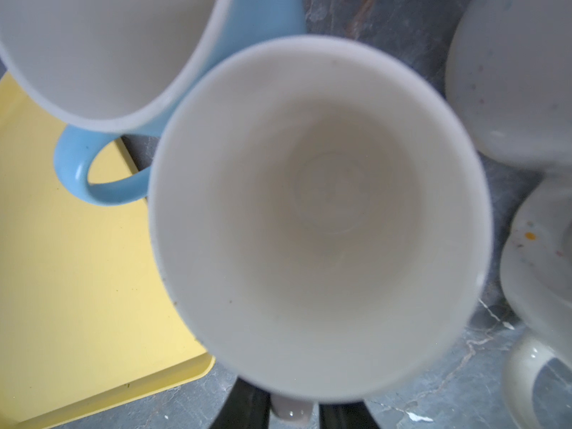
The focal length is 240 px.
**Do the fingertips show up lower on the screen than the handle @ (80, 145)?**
Yes.

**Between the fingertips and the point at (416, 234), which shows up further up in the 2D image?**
The point at (416, 234) is further up in the 2D image.

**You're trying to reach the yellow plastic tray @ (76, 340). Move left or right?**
Looks like left.

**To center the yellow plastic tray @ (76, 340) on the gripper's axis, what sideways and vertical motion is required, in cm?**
You'd move 21.9 cm left and 13.0 cm down.

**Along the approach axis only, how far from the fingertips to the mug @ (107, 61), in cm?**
Roughly 3.6 cm ahead of the tips.

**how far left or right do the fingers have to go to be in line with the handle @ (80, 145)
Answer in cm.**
6.8 cm left.

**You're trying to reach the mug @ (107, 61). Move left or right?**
Left, no doubt.

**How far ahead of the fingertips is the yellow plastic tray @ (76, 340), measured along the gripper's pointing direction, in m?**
I'd say 0.104 m.

